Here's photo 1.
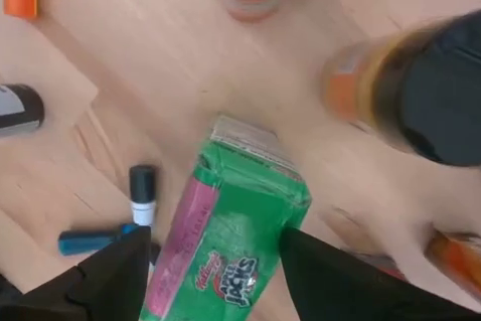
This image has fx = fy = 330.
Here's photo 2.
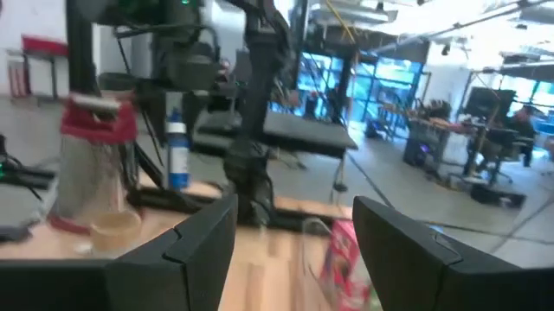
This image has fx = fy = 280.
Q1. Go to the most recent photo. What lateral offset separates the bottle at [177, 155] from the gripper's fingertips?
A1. left by 14.8 centimetres

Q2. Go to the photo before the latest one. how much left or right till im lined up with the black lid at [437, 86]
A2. right by 5.8 centimetres

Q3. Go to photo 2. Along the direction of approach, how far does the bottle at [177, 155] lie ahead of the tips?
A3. 27.3 centimetres

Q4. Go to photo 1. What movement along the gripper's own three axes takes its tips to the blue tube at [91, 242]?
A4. left by 8.7 centimetres, down by 7.2 centimetres and forward by 11.8 centimetres

